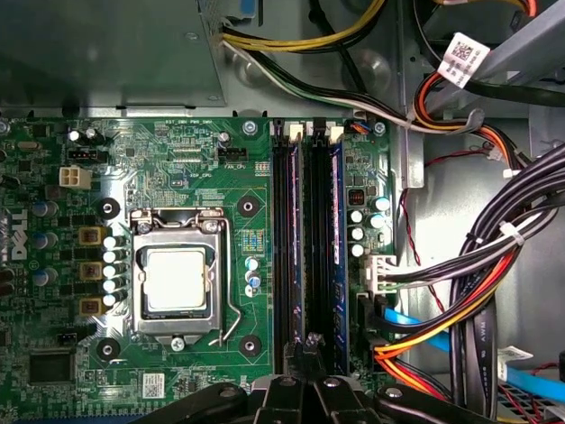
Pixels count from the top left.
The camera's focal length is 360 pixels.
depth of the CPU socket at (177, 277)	0.19 meters
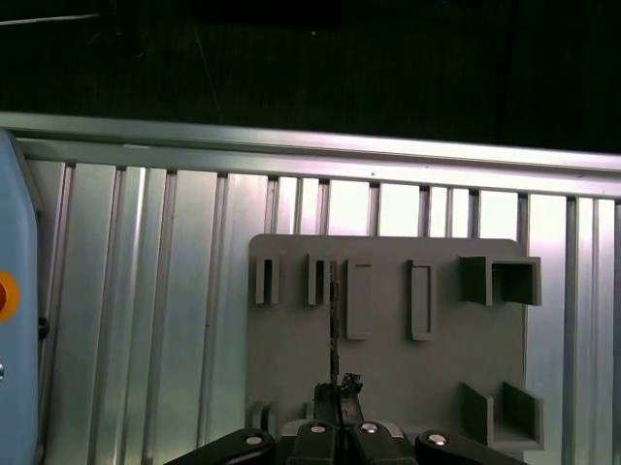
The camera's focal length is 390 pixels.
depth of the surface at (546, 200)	0.30 meters
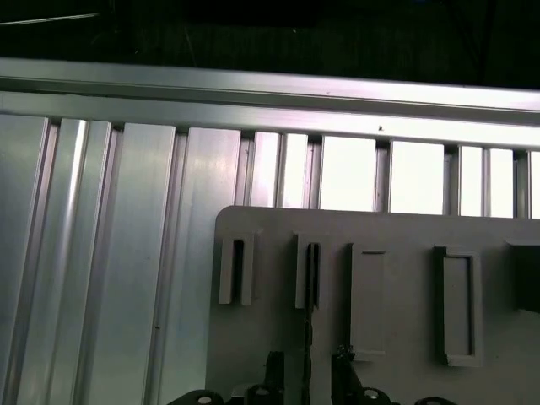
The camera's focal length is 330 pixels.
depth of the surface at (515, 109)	0.19 meters
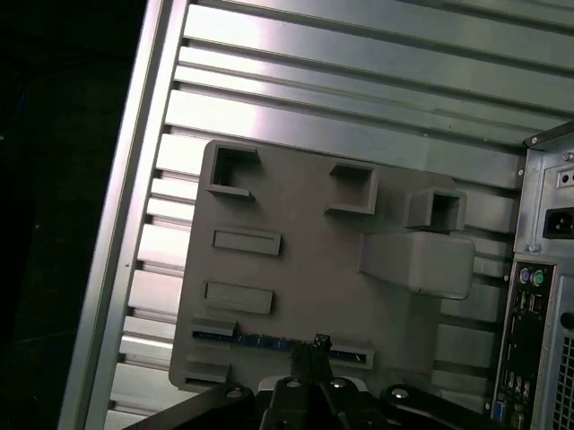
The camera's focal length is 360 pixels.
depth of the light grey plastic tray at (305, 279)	0.30 meters
